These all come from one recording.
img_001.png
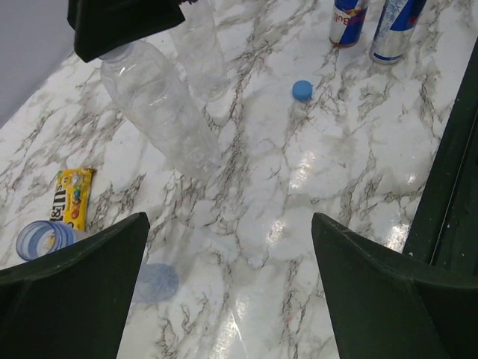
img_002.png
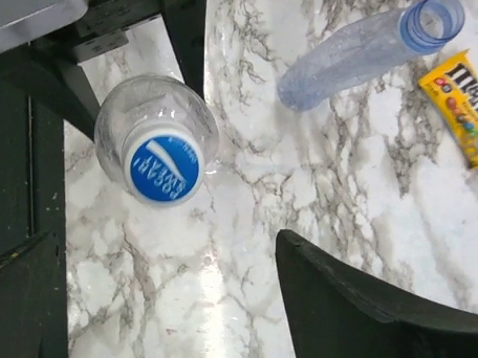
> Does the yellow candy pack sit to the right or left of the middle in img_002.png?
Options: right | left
right
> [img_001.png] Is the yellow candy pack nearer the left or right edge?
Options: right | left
left
